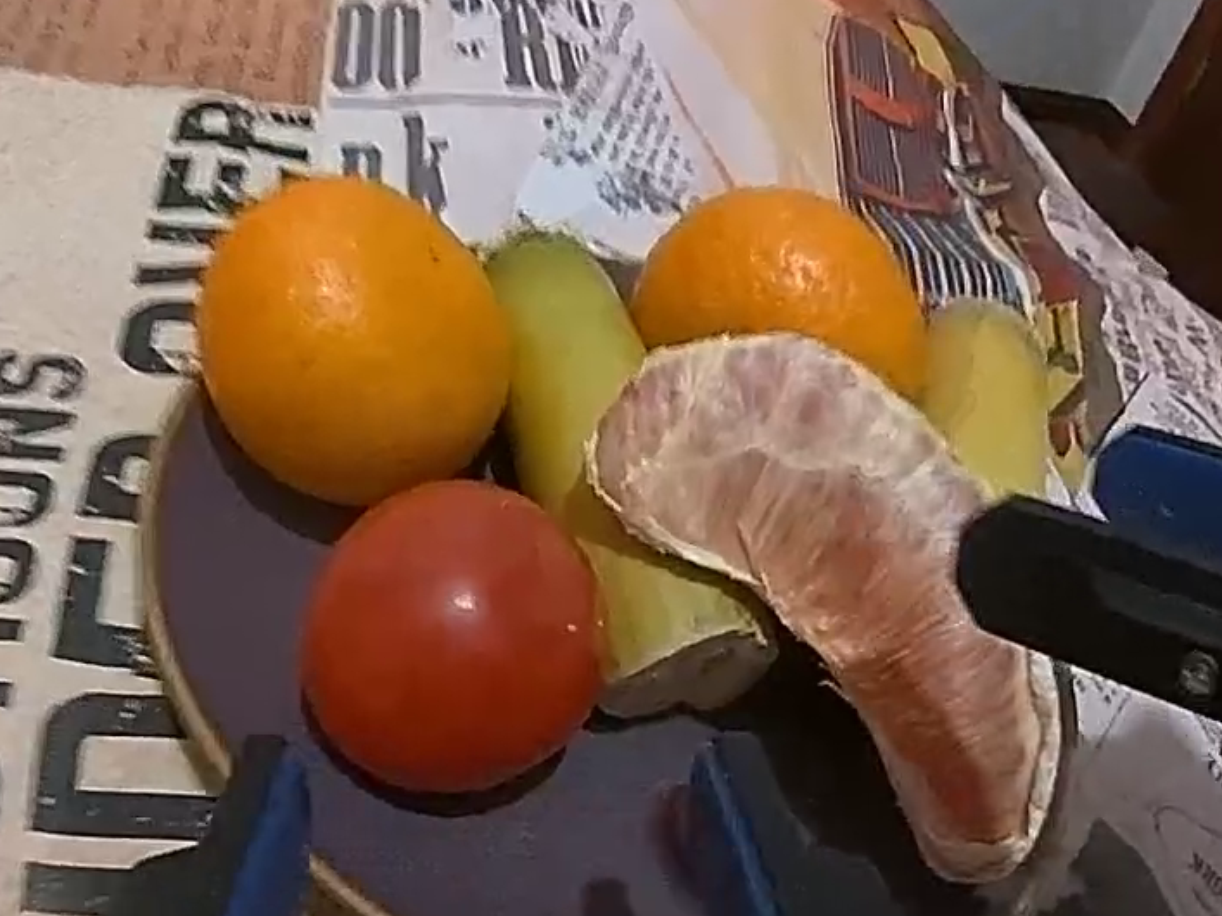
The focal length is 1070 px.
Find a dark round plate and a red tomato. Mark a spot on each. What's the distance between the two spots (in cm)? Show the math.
Dark round plate: pixel (547, 911), depth ≈ 15.8 cm
Red tomato: pixel (450, 631), depth ≈ 14.9 cm
Gap in the image plane ≈ 4.8 cm
Depth gap = 15.8 − 14.9 = 0.9 cm
Total distance = √(gap in the image plane² + depth gap²) = √(4.8² + 0.9²) = 4.9 cm
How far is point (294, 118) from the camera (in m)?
0.309
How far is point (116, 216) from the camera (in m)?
0.261
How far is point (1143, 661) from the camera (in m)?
0.106
